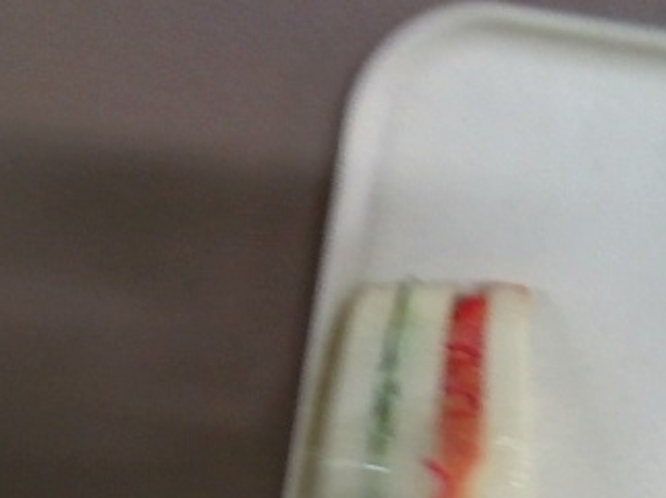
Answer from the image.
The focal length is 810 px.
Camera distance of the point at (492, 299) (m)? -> 0.226 meters from the camera.
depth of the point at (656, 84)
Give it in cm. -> 22.6 centimeters from the camera.
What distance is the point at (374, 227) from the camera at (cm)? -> Around 23.7 centimeters.
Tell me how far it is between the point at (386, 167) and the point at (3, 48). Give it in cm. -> That's roughly 11.6 centimeters.
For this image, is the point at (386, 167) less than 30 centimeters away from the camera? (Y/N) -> Y.
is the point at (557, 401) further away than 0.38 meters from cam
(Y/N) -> N.
